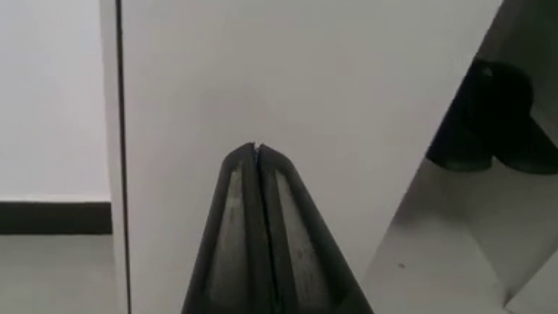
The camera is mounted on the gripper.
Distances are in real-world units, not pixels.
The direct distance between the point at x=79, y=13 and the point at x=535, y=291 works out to 23.0 inches.
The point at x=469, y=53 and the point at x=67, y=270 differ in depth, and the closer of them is the point at x=469, y=53.
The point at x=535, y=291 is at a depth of 21.9 inches.
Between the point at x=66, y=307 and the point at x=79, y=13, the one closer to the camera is the point at x=79, y=13.
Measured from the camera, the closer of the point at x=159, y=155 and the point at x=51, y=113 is the point at x=159, y=155.
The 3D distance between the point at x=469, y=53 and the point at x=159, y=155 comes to 8.1 inches.
